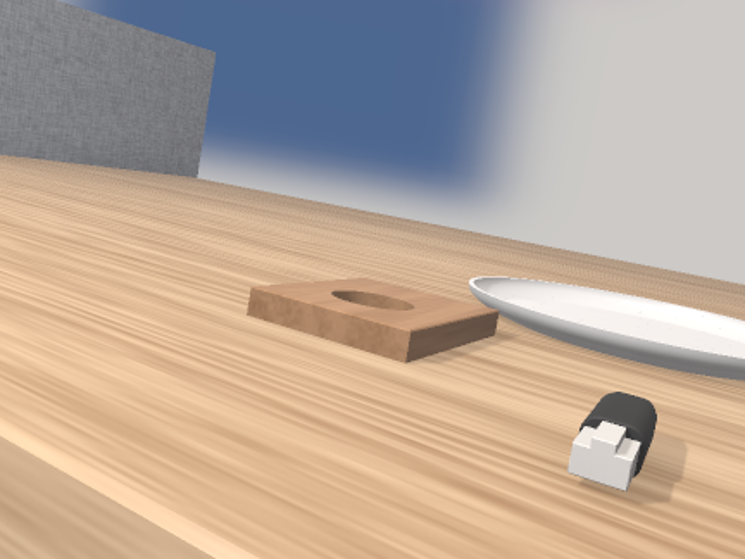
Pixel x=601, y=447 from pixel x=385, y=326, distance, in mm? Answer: 97
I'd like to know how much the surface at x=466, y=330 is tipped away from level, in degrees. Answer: 90
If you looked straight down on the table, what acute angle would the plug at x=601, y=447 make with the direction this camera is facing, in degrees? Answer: 24
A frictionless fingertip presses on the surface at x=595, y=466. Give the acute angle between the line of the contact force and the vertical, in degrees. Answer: 90
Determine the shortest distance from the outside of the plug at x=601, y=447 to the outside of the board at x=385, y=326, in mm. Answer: 61
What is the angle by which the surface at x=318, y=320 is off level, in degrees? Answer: 90
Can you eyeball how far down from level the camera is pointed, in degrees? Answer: 8
